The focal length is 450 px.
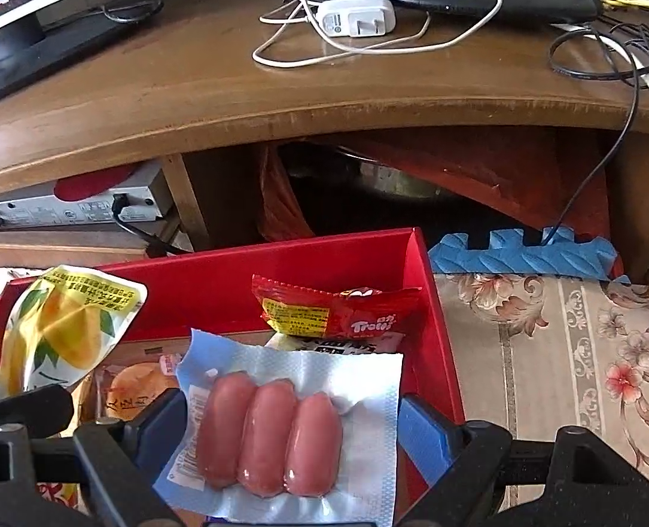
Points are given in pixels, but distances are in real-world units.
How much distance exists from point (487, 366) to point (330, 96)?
0.184 metres

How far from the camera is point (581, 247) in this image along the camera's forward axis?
308 millimetres

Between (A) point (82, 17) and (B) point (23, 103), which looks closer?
(B) point (23, 103)

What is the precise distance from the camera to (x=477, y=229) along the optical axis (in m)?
0.347

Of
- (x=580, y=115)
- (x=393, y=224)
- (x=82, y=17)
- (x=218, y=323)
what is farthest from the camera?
(x=82, y=17)

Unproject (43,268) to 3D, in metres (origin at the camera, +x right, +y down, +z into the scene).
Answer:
(-0.242, 0.001, 0.330)

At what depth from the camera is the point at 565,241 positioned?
31.4cm

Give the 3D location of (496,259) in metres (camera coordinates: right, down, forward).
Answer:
(0.125, -0.004, 0.309)

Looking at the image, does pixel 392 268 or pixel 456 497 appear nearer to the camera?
pixel 456 497

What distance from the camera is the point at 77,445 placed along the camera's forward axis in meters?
0.075

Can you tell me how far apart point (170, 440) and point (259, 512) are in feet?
0.111

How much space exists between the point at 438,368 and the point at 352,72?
0.592 feet

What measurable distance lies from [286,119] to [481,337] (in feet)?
0.579

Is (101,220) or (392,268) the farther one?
(101,220)

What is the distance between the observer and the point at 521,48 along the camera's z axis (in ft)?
0.884

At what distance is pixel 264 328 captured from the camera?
29.0 centimetres

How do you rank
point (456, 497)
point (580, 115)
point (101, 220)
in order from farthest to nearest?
point (101, 220) → point (580, 115) → point (456, 497)

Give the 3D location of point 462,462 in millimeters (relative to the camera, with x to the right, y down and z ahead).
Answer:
(27, 37, 76)

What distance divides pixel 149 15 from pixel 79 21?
0.563ft

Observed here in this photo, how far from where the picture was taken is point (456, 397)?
0.574 feet

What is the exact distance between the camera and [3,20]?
0.378 m

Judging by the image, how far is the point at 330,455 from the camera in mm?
122

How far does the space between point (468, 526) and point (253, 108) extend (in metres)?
0.232
